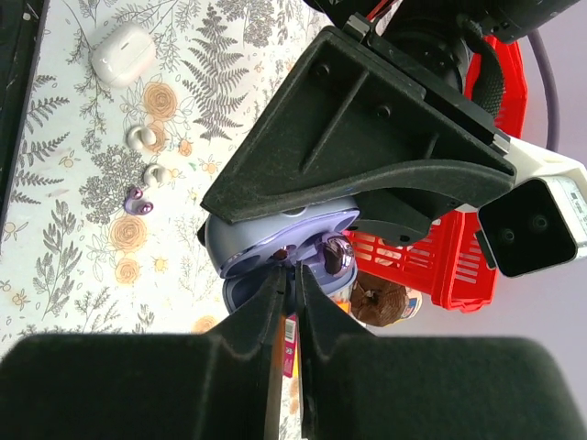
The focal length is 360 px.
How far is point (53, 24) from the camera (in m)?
0.308
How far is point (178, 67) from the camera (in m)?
0.401
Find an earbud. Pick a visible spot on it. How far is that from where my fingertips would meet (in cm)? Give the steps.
Where the fingertips would meet: pixel (290, 270), depth ~ 14.9 cm
Earbud: pixel (141, 137), depth ~ 37.6 cm
Ahead = object depth - fingertip depth = 37.6 - 14.9 = 22.7 cm
Right of the fingertips ~ -15.8 cm
Down from the fingertips ~ -11.0 cm
Total distance = sqrt(ahead**2 + right**2 + down**2) = sqrt(22.7**2 + (-15.8)**2 + (-11.0)**2) = 29.8 cm
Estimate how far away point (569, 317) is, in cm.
63.8
